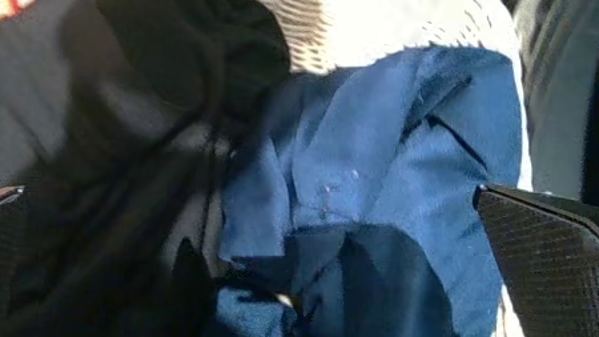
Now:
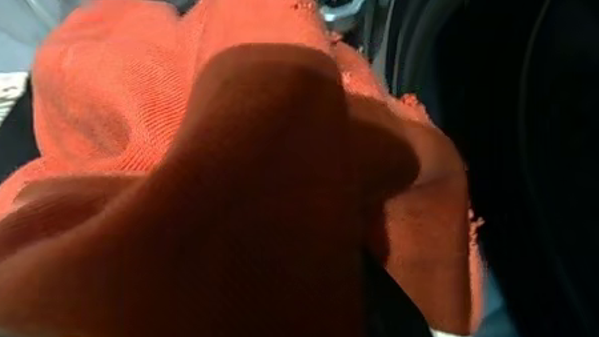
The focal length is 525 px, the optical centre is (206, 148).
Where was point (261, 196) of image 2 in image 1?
moved
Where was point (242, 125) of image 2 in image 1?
moved
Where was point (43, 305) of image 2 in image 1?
on the gripper
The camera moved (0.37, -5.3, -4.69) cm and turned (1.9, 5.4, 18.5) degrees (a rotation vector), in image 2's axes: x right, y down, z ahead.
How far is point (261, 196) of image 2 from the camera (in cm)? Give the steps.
Match in image 1: it moved, so can't triangulate
Depth by eye ≈ 7.2 cm
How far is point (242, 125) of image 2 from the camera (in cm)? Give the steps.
Match in image 1: it moved, so can't triangulate
Depth by eye ≈ 7.3 cm
